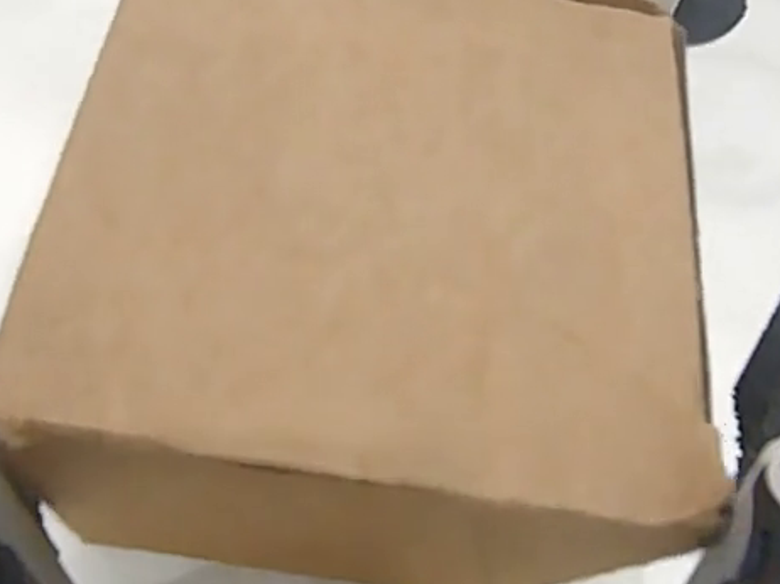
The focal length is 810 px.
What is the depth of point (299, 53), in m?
0.105
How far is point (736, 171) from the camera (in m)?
0.222
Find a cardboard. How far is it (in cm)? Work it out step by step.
Position in the image: (355, 299)
Endpoints: (64, 150), (703, 342)
Apparent size = sqrt((703 - 64)^2 + (342 - 150)^2) = 667 px
Physical size ≈ 8.0 cm
Distance from the camera = focal length * physical size / apparent size = 810 * 8.0 / 667 = 9.7 cm
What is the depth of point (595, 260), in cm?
10.1
